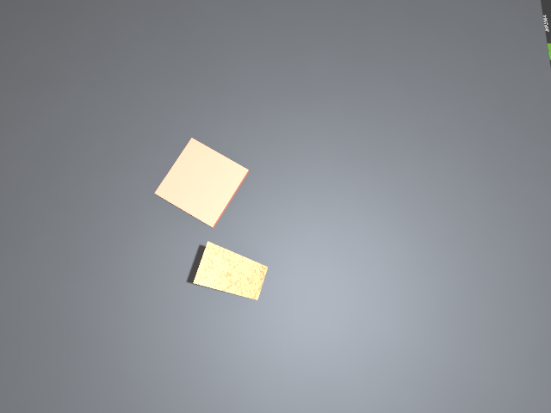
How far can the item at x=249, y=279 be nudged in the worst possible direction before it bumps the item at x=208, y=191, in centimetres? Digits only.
3.2
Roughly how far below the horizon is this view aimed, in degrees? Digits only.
78
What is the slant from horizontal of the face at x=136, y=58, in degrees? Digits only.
0
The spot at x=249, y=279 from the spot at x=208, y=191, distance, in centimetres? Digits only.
12.2
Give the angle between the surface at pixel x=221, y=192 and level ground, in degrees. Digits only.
0
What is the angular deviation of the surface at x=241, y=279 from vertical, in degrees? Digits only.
29
